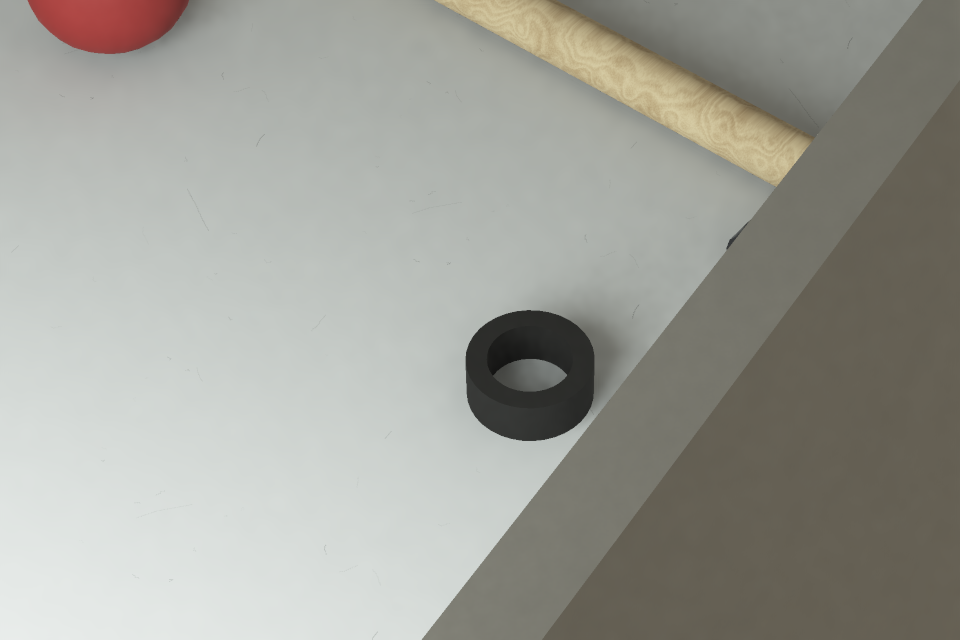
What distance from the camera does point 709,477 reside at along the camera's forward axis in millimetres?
547

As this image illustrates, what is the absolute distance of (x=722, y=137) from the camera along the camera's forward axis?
3.290 feet

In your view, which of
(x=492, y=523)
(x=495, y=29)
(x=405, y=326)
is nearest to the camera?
(x=492, y=523)

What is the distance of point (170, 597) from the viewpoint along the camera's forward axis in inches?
34.77

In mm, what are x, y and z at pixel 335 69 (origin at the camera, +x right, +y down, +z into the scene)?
(-61, -106, 1061)

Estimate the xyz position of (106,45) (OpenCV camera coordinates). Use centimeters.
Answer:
(-15.5, -11.4, 104.3)

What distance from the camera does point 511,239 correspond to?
3.261 ft

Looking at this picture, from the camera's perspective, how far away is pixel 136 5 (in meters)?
1.03

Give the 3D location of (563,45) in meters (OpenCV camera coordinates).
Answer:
(0.035, -0.113, 1.038)

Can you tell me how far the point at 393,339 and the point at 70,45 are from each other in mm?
207

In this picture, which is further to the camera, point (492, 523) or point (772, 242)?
point (492, 523)

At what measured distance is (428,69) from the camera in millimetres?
1060

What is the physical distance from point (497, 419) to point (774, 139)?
170 millimetres

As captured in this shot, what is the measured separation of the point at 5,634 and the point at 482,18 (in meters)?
0.34

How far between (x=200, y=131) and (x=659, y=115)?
7.46 inches

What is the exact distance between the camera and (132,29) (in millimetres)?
1037

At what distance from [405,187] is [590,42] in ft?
0.32

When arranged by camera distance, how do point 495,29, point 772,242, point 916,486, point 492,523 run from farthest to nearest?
point 495,29
point 492,523
point 916,486
point 772,242

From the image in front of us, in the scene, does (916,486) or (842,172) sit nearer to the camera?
(842,172)

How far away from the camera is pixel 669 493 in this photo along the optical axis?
20.70 inches

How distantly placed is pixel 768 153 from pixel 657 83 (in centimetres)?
5.7

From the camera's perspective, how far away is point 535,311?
943 mm
